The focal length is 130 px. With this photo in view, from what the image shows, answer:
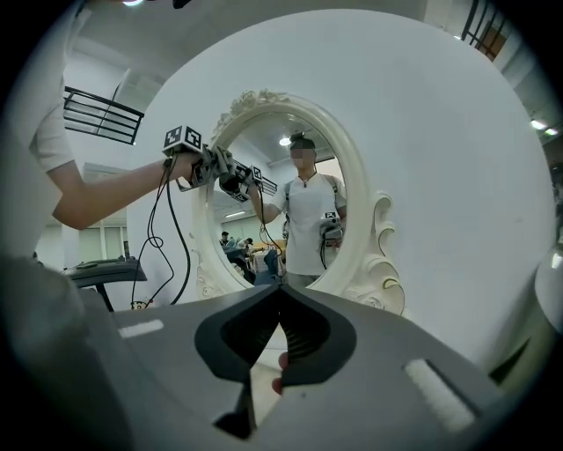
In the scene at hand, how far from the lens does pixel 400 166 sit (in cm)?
21.6

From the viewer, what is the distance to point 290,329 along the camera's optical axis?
3.40 inches

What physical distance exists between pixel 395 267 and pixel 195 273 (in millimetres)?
622

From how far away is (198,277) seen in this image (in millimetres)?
432

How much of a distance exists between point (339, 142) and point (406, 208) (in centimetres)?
19.9

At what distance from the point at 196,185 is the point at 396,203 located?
0.469m

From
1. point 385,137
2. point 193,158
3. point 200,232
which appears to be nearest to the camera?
point 385,137

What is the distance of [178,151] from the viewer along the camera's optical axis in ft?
0.801

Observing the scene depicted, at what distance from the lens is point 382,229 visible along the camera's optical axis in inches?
9.02

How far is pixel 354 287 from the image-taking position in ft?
0.828

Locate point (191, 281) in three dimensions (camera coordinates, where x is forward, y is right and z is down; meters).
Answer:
(0.458, -0.381, 0.245)

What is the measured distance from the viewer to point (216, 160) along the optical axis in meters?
0.390

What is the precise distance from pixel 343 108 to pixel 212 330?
42.1 cm

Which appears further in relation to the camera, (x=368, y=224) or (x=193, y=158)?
(x=193, y=158)

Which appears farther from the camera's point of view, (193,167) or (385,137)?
(193,167)

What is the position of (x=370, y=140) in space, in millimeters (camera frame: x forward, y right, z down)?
(235, 191, -178)

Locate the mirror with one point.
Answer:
[291, 203]

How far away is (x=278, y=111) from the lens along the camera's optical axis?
0.333 metres
